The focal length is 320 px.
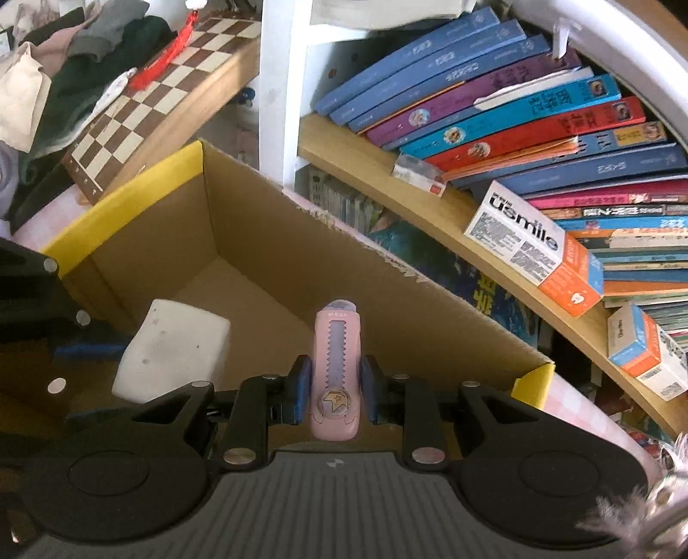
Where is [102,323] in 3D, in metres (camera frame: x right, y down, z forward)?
(-0.099, 0.016, 0.112)

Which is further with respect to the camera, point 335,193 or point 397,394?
point 335,193

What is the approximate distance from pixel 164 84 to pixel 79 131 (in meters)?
0.13

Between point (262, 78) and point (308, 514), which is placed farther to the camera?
point (262, 78)

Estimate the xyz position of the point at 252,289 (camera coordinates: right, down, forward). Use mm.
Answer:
(-66, 3, 255)

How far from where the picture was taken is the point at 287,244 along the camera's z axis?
0.18 m

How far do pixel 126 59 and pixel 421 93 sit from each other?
0.40 metres

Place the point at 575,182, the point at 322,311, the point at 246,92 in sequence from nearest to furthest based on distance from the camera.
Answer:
1. the point at 322,311
2. the point at 575,182
3. the point at 246,92

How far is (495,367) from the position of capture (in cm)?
14.0

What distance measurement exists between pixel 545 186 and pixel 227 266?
0.970 ft

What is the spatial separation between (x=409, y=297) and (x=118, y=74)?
1.543 feet

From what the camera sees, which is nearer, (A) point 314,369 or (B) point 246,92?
(A) point 314,369

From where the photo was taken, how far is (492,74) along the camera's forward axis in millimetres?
205

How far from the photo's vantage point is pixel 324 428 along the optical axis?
12.4 cm

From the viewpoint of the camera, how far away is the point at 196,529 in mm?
34

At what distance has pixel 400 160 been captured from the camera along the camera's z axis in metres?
0.29

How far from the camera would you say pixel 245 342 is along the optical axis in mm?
232

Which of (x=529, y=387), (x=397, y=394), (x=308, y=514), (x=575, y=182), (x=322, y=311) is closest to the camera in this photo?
(x=308, y=514)

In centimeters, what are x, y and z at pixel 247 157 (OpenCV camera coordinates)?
(-11.3, -16.8, 38.6)

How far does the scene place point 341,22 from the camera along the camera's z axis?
205mm

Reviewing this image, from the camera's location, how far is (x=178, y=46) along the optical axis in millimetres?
259

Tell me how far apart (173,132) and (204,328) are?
9.20 inches

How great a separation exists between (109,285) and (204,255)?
0.299ft
